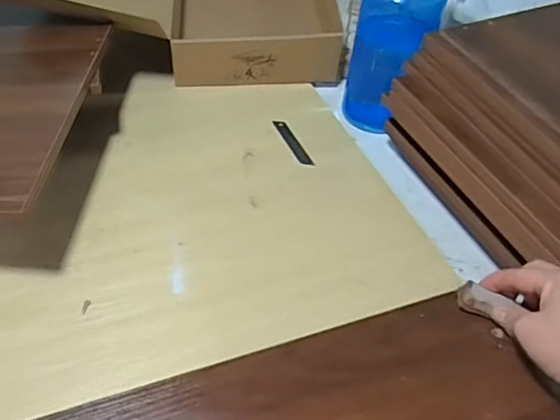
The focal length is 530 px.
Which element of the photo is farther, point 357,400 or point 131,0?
point 131,0

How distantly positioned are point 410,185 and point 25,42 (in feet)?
1.87

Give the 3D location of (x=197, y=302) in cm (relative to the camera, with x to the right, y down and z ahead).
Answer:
(-9.3, 10.2, 59.2)

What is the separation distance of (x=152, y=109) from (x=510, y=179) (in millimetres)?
497

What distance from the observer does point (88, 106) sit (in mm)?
765

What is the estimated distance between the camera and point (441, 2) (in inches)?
26.97

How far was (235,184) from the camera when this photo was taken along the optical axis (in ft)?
2.32

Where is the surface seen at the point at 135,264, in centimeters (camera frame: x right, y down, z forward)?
(-17.2, 6.5, 61.7)

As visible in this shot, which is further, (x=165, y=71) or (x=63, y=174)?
(x=165, y=71)

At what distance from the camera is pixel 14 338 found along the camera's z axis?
54.1 centimetres

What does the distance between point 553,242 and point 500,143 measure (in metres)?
0.11

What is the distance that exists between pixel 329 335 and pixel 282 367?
0.174 ft

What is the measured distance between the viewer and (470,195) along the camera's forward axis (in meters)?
0.60

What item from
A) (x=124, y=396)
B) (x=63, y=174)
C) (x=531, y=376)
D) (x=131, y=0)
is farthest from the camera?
(x=131, y=0)

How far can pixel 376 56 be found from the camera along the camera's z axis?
727mm

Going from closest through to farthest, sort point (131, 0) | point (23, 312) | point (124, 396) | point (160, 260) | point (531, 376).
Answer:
1. point (124, 396)
2. point (531, 376)
3. point (23, 312)
4. point (160, 260)
5. point (131, 0)

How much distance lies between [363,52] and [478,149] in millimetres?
232

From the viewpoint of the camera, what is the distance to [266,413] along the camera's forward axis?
16.64 inches

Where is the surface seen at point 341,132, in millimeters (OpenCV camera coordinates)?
(85, -112, 785)

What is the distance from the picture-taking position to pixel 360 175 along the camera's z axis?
0.73 m

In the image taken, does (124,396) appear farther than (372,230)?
No

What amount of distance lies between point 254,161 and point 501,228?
310mm

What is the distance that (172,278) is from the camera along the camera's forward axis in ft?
2.00
